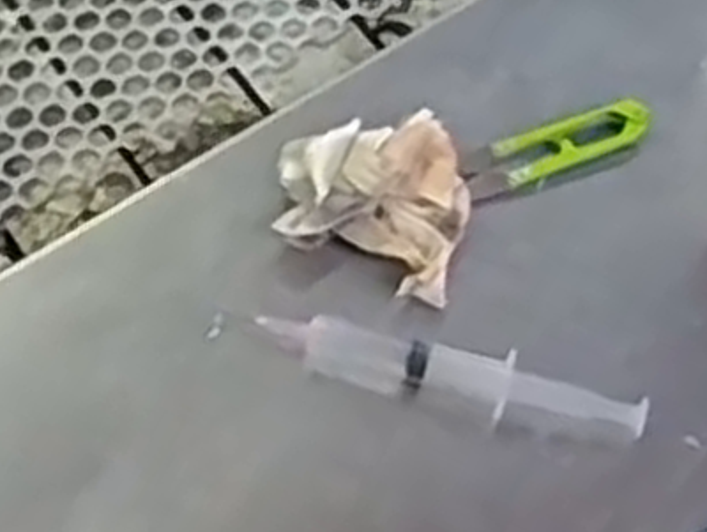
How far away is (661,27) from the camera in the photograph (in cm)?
62.9

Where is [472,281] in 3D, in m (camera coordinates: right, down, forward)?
(0.048, 0.006, 0.570)

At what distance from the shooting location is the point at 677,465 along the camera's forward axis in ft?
1.800

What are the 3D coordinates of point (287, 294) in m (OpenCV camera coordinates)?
(-0.027, 0.011, 0.568)

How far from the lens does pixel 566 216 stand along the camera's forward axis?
0.595m

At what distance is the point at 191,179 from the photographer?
1.906ft

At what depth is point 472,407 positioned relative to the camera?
0.552 m

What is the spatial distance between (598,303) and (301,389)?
0.128 metres

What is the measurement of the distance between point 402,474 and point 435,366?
1.72 inches

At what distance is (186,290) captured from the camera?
0.562 meters

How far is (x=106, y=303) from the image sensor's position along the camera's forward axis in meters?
0.555

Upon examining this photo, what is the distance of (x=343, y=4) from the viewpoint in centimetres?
67.0

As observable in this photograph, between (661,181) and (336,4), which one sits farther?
(336,4)

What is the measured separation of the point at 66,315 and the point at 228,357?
6.6cm

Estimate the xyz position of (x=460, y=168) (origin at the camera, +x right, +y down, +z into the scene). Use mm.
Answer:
(45, -41, 590)

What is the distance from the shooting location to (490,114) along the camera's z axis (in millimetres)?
601

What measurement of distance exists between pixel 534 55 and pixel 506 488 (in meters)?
0.194

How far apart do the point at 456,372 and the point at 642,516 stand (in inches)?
3.47

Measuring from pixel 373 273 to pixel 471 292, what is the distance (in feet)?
0.131
